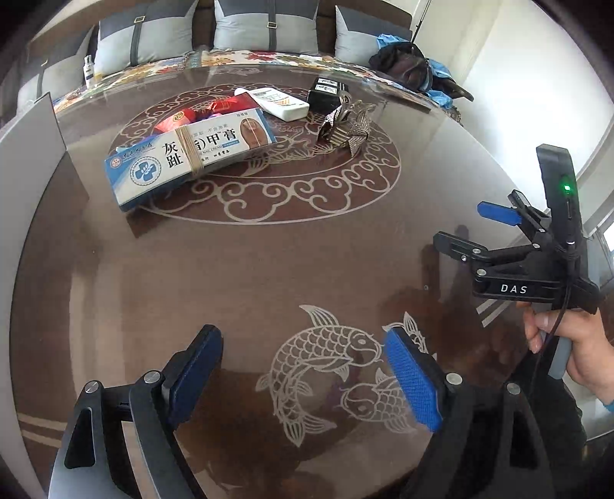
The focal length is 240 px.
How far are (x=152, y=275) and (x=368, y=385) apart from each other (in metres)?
0.147

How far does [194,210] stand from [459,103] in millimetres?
2430

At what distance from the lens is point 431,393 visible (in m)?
0.064

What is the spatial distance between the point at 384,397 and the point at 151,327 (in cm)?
14.2

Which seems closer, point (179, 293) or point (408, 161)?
point (179, 293)

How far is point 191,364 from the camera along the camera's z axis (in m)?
0.081

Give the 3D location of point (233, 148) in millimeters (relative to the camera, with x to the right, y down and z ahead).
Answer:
(-53, -94, 168)

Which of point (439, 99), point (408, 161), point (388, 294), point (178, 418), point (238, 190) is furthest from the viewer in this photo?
point (439, 99)

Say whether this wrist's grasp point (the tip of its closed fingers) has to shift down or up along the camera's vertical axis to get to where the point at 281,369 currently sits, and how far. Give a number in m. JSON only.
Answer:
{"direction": "down", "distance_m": 0.020}

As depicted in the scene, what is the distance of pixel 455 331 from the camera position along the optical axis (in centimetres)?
15.0

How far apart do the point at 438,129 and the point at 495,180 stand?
170mm

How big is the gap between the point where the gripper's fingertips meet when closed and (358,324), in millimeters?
37

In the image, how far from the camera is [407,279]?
0.164m

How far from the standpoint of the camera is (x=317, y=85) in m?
0.267

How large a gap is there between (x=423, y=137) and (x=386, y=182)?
218 millimetres

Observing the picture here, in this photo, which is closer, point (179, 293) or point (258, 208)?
point (179, 293)

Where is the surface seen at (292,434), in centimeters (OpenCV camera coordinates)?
(-0.4, 8.7, 10.0)

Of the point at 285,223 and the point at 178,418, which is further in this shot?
the point at 285,223

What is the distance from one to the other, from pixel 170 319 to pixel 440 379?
135 mm

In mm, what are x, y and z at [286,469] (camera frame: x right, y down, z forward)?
(-7, 106, 89)

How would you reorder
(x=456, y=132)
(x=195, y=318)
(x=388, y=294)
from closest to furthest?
(x=195, y=318) < (x=388, y=294) < (x=456, y=132)

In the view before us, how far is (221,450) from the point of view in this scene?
0.290ft

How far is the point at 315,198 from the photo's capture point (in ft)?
0.613

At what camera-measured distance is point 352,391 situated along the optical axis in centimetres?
11.8

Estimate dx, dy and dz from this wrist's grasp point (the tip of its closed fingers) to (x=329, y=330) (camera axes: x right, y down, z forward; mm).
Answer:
(17, 3, 3)

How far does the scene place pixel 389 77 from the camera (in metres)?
0.896

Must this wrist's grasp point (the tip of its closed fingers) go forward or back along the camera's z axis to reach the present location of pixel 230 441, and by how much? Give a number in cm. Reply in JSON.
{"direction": "back", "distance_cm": 3.8}
